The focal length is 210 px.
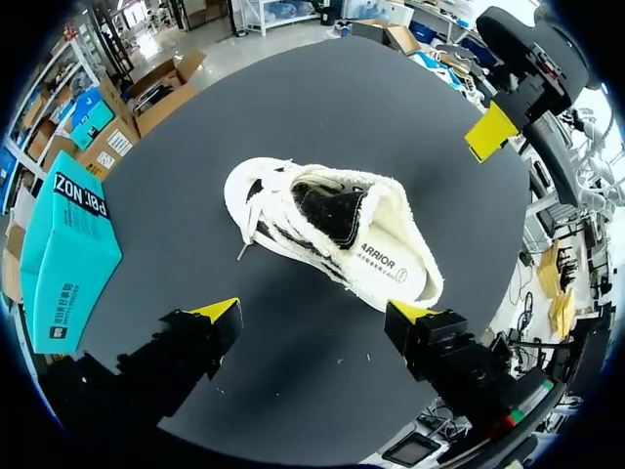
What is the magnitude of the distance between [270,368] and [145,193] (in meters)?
0.316

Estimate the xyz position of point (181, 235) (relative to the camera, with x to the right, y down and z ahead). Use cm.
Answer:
(-17.5, 0.8, 23.1)

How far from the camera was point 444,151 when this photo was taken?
29.0 centimetres

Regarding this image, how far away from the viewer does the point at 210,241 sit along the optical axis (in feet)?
0.756

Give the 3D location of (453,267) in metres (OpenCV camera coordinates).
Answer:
(0.191, 0.052, 0.234)

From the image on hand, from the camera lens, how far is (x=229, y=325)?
0.089 meters

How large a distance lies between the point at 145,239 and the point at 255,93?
31.3cm

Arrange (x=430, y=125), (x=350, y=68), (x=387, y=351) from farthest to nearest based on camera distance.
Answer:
(x=350, y=68)
(x=430, y=125)
(x=387, y=351)

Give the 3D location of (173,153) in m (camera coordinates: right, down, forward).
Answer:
(-0.236, -0.127, 0.270)

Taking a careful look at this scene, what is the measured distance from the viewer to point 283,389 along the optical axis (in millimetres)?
184

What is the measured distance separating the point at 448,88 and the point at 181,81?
1.810 m

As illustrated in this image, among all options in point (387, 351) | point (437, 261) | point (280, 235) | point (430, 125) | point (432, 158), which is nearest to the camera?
point (280, 235)

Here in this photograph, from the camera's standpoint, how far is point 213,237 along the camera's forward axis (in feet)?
0.762

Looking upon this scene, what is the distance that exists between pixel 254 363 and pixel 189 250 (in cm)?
15.8

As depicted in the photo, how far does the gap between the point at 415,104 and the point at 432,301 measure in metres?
0.370

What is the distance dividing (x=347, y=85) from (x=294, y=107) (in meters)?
0.127

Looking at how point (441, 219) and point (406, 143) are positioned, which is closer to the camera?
point (441, 219)

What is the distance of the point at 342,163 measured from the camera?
0.269 m

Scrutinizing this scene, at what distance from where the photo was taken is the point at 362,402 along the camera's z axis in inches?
7.12

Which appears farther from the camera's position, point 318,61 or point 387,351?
point 318,61

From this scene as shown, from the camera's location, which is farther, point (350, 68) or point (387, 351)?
point (350, 68)

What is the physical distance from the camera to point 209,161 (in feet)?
0.868

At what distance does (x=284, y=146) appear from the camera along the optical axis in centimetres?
27.4
